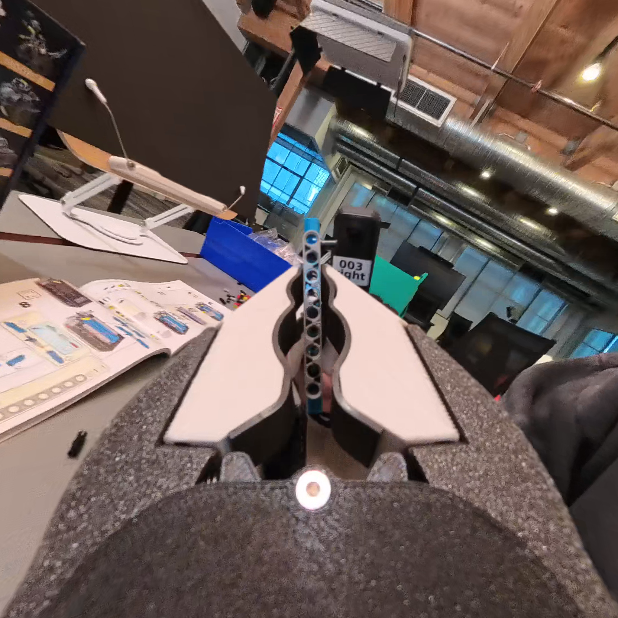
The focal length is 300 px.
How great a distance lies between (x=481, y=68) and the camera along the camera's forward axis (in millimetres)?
3228

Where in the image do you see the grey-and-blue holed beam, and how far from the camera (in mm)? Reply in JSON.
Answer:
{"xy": [313, 325], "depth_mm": 125}

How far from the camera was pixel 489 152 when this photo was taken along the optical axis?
3.25 m

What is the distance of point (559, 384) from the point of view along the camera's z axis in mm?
359

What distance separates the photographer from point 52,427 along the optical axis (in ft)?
0.64

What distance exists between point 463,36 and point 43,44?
428.1cm

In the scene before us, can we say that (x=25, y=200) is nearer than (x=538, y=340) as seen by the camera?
Yes

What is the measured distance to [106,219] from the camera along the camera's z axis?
0.56 m

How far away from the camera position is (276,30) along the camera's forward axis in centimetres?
414.6

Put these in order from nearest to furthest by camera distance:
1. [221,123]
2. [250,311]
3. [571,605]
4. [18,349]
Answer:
[571,605], [250,311], [18,349], [221,123]

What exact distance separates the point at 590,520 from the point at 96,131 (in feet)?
2.15

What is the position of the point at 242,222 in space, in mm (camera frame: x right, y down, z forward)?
(-314, -416, 1415)

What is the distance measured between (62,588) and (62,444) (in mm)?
190

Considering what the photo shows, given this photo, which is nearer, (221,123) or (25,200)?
(25,200)

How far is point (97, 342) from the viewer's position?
256mm

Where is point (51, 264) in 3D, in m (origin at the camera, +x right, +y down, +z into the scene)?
(-0.295, -0.053, 0.350)

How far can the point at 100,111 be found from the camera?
360mm

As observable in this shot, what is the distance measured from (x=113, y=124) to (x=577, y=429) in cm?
63.6
